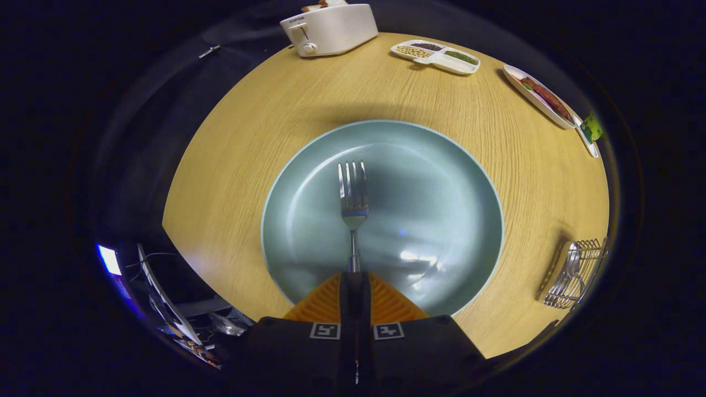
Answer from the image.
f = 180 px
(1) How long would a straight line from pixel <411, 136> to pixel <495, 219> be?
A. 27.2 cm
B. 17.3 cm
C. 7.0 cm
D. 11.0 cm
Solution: D
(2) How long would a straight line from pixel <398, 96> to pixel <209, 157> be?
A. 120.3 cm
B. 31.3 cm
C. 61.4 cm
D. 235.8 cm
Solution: B
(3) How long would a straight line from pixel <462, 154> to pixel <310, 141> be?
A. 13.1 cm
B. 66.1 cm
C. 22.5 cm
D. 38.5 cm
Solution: A
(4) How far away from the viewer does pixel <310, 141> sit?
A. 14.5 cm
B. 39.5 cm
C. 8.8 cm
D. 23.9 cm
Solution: A
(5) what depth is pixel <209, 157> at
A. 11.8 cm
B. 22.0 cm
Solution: B
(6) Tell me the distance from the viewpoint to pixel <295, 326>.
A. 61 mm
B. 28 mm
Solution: A
